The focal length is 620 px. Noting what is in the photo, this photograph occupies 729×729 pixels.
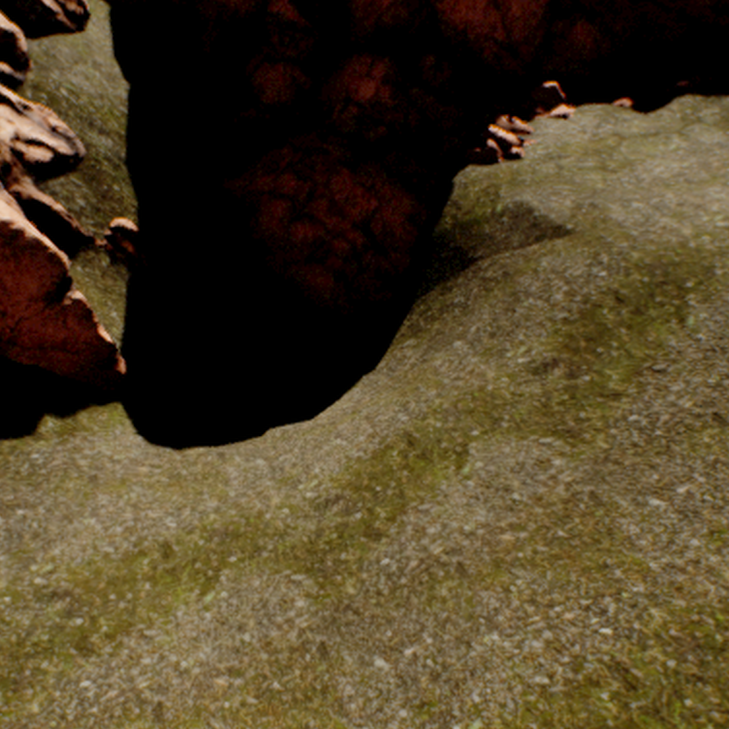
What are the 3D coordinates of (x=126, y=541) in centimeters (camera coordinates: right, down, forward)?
(-267, 200, 652)

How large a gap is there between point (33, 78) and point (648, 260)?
9.87 metres

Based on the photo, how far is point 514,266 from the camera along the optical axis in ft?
29.1

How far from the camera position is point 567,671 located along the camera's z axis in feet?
16.4

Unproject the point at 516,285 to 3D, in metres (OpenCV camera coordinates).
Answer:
(1.93, -0.96, 8.54)

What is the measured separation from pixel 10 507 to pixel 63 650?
2118 millimetres

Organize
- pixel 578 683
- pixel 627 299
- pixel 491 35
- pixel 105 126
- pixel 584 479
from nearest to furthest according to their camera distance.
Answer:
1. pixel 578 683
2. pixel 584 479
3. pixel 627 299
4. pixel 105 126
5. pixel 491 35

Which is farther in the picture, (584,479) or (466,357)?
(466,357)

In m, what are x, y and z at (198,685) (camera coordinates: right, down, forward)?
(-1.50, 2.91, 5.19)

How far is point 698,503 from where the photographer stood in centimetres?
602

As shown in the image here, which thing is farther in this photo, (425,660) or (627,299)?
(627,299)

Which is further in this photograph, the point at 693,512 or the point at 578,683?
the point at 693,512

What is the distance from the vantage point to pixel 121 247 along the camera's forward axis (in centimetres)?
979

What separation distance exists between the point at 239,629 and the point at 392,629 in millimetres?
1467

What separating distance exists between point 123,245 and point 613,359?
288 inches

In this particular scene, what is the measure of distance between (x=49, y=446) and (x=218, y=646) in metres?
3.77

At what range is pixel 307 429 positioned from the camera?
836 centimetres

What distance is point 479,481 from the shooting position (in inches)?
258

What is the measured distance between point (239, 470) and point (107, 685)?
3005 millimetres

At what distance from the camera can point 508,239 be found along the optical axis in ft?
30.6

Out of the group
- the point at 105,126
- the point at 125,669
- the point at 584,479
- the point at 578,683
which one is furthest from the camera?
the point at 105,126

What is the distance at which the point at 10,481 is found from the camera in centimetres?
703

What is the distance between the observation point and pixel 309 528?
6652 millimetres
